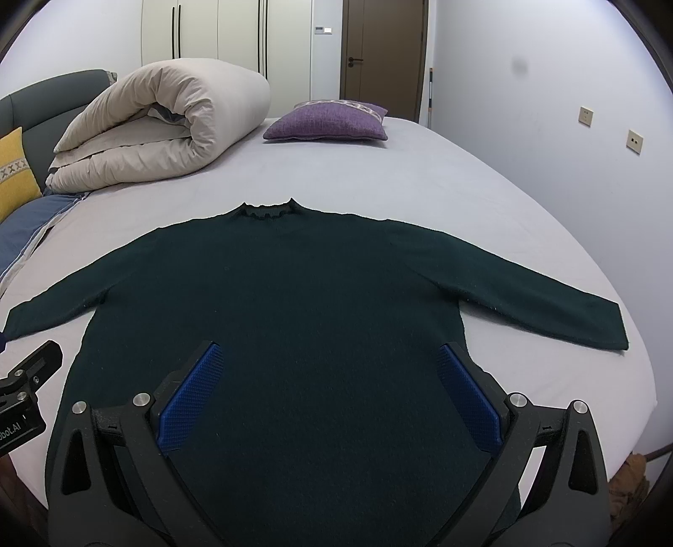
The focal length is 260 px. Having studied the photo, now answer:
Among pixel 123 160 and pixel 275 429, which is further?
pixel 123 160

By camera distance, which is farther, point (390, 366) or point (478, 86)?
point (478, 86)

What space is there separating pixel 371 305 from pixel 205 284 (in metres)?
0.206

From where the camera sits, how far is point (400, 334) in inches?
9.88

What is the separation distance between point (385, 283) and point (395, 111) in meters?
3.025

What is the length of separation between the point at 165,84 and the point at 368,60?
2562 millimetres

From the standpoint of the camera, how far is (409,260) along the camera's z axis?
1.102 ft

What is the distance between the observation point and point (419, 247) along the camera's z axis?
35.7 cm

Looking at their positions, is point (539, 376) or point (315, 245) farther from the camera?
point (315, 245)

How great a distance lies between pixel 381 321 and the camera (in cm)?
26.5

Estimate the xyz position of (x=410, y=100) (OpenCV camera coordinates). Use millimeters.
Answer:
(969, -2021, 2452)

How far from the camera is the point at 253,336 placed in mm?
254

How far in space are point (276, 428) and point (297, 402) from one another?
0.030 metres

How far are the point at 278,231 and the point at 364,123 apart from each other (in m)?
0.793

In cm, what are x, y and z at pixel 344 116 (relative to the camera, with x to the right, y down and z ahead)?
(6.5, -63.1, 91.5)

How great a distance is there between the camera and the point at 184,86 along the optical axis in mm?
552

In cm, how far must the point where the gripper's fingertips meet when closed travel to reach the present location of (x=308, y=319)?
14.4

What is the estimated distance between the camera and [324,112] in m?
0.911

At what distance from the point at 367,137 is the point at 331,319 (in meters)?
0.920

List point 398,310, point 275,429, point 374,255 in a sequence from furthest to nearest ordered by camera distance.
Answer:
1. point 374,255
2. point 398,310
3. point 275,429

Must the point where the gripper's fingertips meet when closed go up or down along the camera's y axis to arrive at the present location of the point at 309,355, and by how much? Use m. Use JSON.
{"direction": "down", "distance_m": 0.042}

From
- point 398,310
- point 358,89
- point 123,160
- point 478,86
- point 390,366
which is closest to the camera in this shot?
point 390,366

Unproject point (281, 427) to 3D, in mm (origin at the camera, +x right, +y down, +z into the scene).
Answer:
(-38, 127, 184)

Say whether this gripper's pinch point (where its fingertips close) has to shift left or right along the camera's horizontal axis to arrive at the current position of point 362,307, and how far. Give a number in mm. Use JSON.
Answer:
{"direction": "right", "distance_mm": 37}

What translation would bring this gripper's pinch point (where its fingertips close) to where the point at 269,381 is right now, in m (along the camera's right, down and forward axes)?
(-0.054, 0.061, 0.088)

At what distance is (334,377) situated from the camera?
22.0 cm

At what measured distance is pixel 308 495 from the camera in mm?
139
